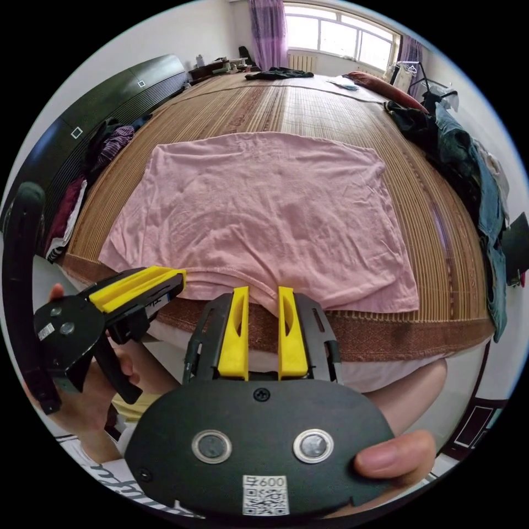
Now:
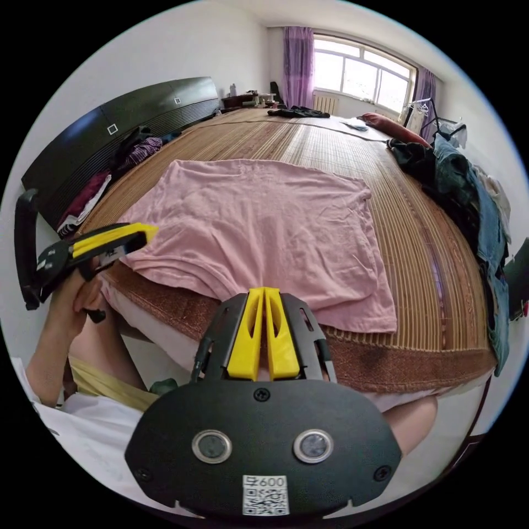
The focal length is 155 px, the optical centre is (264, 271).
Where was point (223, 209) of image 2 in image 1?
[237, 199]
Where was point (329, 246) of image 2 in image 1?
[359, 232]
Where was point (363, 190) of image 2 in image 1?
[377, 164]
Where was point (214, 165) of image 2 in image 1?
[206, 144]
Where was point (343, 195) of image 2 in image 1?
[359, 170]
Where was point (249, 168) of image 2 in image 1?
[250, 144]
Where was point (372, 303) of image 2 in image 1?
[398, 285]
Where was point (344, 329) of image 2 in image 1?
[378, 312]
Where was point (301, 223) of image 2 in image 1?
[328, 208]
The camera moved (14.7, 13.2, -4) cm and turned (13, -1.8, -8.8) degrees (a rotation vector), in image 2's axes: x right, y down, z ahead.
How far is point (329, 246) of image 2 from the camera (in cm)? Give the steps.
Match in image 1: (359, 232)
Lens distortion: too large to triangulate
Estimated depth ~ 58.9 cm
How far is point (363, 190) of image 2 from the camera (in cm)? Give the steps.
Match in image 1: (377, 164)
Lens distortion: too large to triangulate
Estimated depth ~ 76.0 cm
